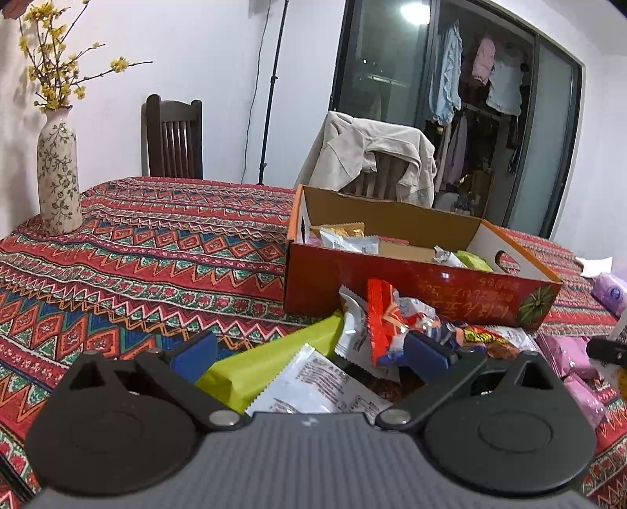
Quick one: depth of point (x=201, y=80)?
0.961 m

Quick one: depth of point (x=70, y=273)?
0.245 m

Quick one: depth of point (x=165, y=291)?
0.256 m

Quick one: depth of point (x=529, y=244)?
0.649 m

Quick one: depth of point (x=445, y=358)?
0.098 m

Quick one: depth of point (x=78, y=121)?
0.411 m

